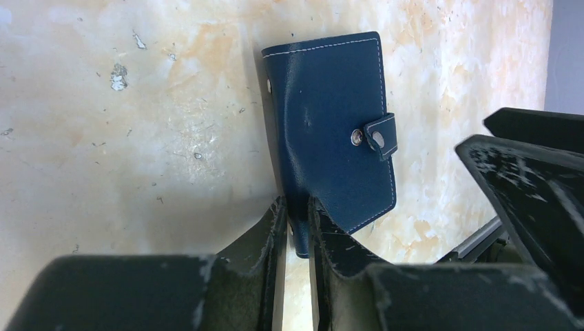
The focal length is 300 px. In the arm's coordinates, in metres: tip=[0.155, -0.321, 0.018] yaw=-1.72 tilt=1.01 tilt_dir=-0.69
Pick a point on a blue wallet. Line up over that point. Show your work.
Blue wallet: pixel (335, 124)
Going straight down, the gripper lands at: (296, 204)
Gap right in the picture: about 0.016 m
Gap up in the picture: about 0.040 m
Picture right, in the arm's axes = (cos(yaw), sin(yaw)) = (cos(-1.72), sin(-1.72)) = (-0.149, -0.989)
Picture up, in the arm's axes = (-sin(yaw), cos(yaw)) = (0.989, -0.149)
Move = gap right * picture right + gap up * picture up = 0.016 * (-0.149, -0.989) + 0.040 * (0.989, -0.149) = (0.037, -0.022) m
Target = tip + move = (0.155, -0.321) + (0.037, -0.022) = (0.192, -0.343) m
Distance to move = sqrt(0.037^2 + (-0.022)^2) = 0.043 m
Lined up before moving (within 0.02 m)? 0.043 >= 0.02, so no
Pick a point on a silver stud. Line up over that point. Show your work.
Silver stud: pixel (357, 134)
Going straight down, the gripper lands at: (296, 204)
Gap right in the picture: about 0.032 m
Gap up in the picture: about 0.035 m
Picture right, in the arm's axes = (cos(yaw), sin(yaw)) = (cos(-1.72), sin(-1.72)) = (-0.149, -0.989)
Picture up, in the arm's axes = (-sin(yaw), cos(yaw)) = (0.989, -0.149)
Move = gap right * picture right + gap up * picture up = 0.032 * (-0.149, -0.989) + 0.035 * (0.989, -0.149) = (0.030, -0.037) m
Target = tip + move = (0.155, -0.321) + (0.030, -0.037) = (0.185, -0.358) m
Distance to move = sqrt(0.030^2 + (-0.037)^2) = 0.048 m
Lined up before moving (within 0.02 m)? 0.048 >= 0.02, so no
